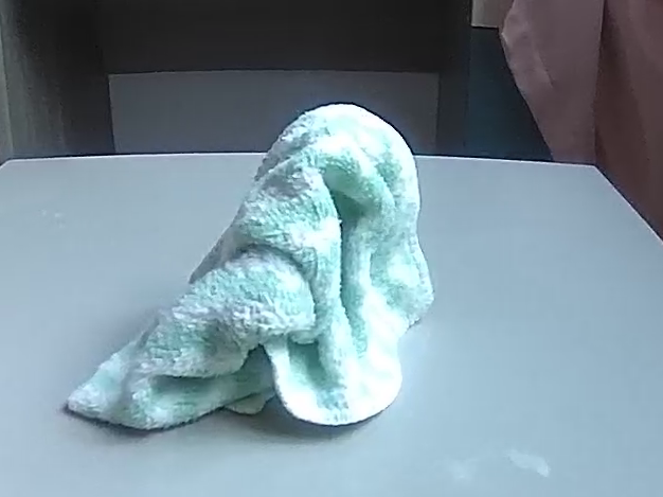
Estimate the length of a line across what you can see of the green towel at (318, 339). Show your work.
Physical size ≈ 7.1 cm
Edge pixels: (211, 252), (393, 400)
Apparent size = √((393 − 211)² + (400 − 252)²) = 235 px
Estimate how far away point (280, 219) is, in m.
0.213
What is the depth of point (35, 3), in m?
1.223
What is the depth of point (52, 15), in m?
1.302
